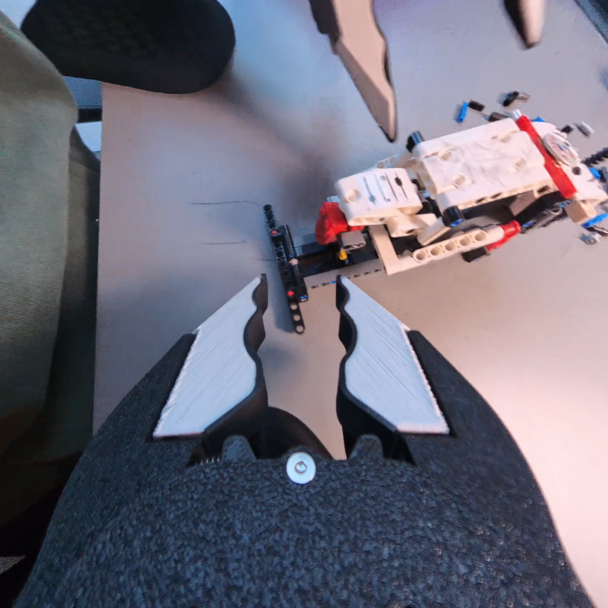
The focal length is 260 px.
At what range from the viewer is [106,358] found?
0.543ft

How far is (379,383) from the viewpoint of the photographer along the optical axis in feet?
0.245

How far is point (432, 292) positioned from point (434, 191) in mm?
91

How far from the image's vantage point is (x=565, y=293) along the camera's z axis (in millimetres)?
207

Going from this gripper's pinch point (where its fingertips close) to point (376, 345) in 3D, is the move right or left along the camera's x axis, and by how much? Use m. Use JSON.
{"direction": "right", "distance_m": 0.025}

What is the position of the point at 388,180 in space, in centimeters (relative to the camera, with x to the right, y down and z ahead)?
(4.3, -6.3, 13.1)

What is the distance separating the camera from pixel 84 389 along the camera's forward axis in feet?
0.543

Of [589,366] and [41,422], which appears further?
[589,366]

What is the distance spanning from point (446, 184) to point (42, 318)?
0.224 m

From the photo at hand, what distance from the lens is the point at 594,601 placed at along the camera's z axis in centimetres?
14.7

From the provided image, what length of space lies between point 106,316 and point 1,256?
58 mm

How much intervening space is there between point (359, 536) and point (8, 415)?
0.179 meters

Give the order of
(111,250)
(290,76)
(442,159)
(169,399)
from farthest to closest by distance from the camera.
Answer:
(290,76), (111,250), (442,159), (169,399)

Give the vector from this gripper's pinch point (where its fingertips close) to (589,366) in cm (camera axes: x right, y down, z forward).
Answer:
(21.3, 6.1, 3.7)

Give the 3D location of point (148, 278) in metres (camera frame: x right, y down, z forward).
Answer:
(-0.112, -0.018, 0.184)

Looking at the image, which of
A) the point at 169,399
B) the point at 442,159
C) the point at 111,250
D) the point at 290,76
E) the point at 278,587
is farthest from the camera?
the point at 290,76

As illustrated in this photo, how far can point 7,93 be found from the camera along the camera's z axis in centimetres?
15.4

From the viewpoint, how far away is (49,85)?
17.6 centimetres

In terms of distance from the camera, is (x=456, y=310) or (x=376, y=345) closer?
(x=376, y=345)

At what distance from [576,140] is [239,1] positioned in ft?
1.278

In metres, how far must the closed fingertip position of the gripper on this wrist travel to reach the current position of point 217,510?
0.120

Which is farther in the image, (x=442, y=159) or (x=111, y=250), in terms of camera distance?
(x=111, y=250)

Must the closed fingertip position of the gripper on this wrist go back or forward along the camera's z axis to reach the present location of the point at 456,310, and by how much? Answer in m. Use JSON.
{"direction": "forward", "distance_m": 0.043}

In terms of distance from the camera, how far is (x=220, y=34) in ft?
0.798

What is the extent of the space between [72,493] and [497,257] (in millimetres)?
273

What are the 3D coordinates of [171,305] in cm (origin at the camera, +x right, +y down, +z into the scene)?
(-9.3, 0.1, 17.9)

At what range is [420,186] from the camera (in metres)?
0.139
